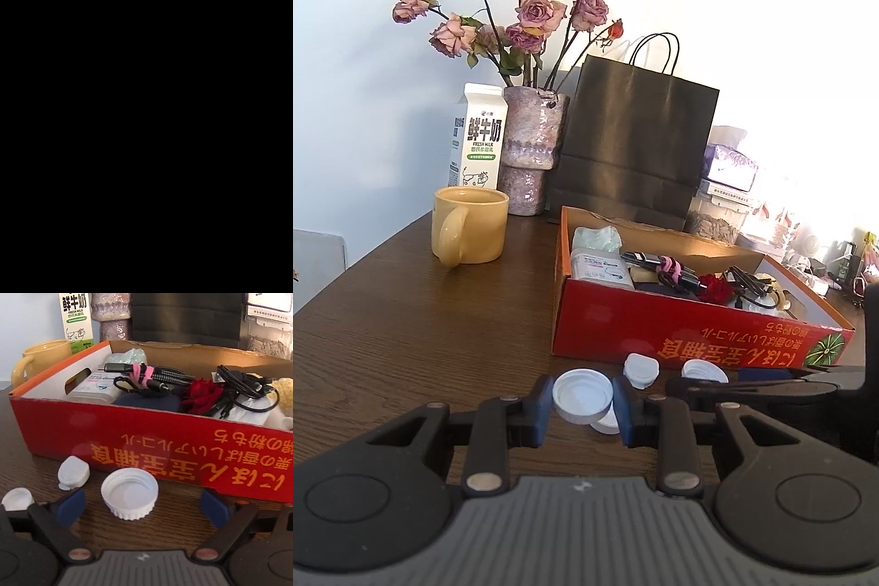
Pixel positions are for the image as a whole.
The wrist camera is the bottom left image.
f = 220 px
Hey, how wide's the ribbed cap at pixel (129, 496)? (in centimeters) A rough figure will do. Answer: 4cm
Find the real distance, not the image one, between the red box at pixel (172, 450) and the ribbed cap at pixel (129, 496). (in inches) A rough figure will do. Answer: 2in
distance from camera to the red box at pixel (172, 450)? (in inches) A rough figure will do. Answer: 6in
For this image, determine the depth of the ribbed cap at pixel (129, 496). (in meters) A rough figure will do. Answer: 0.15m
